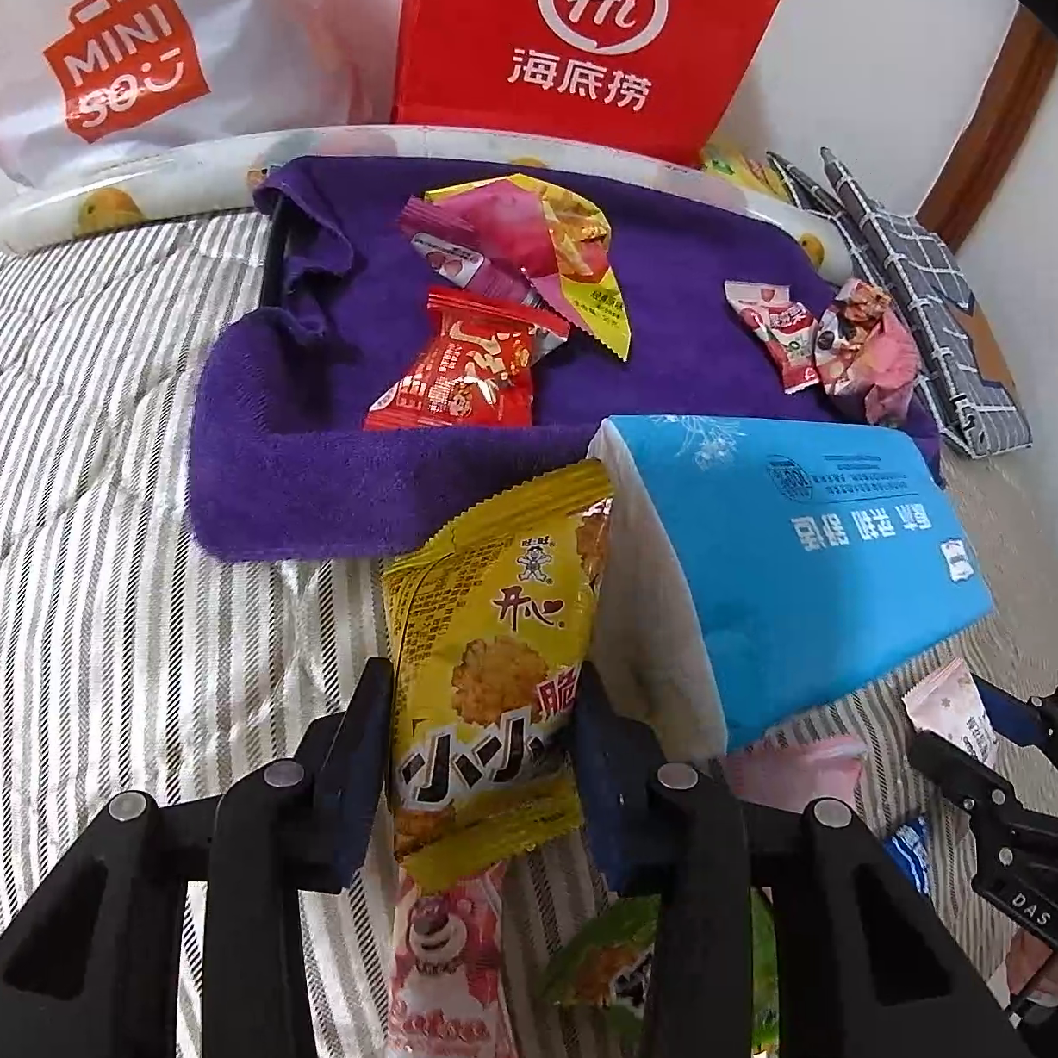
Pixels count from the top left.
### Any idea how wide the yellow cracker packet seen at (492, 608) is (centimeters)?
3.4

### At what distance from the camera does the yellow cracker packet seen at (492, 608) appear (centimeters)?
9.5

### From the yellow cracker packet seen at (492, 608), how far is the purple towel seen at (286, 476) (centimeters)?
7.1

